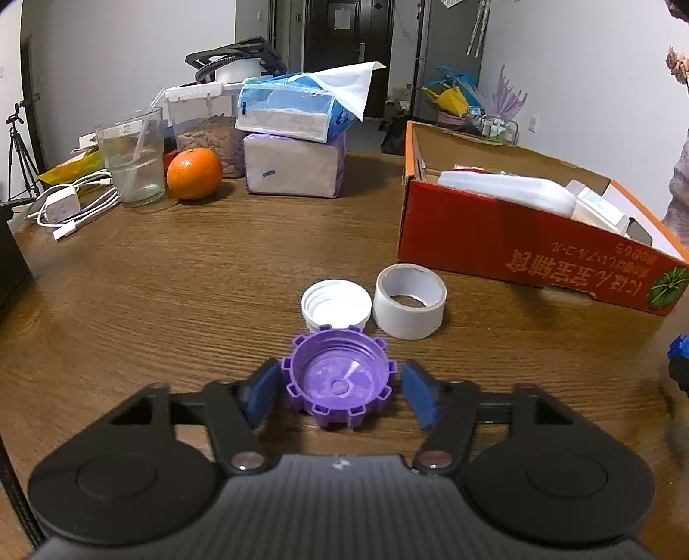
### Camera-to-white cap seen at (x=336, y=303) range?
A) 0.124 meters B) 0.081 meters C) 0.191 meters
C

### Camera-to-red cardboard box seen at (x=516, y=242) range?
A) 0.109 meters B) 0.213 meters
B

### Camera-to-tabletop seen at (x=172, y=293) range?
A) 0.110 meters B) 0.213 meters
B

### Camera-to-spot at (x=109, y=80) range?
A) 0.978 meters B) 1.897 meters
B

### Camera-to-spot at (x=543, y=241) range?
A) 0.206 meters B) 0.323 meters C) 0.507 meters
A

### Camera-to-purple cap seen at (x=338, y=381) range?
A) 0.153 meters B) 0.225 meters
A

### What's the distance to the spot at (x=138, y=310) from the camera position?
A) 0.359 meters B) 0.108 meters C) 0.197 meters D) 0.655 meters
C

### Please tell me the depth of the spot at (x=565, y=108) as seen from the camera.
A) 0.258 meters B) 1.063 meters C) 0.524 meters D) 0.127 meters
B

